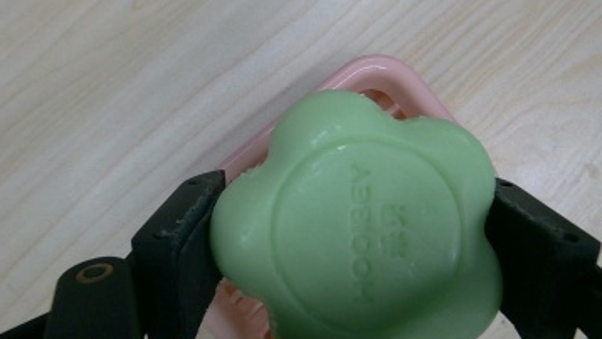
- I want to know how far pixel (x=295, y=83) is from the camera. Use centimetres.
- about 17.2 cm
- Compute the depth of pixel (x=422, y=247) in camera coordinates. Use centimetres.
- about 7.1 cm
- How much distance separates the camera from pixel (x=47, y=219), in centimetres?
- about 16.8 cm
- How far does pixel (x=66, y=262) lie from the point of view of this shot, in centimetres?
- about 16.6 cm
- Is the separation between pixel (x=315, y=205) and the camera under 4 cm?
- no
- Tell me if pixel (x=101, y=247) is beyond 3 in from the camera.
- yes
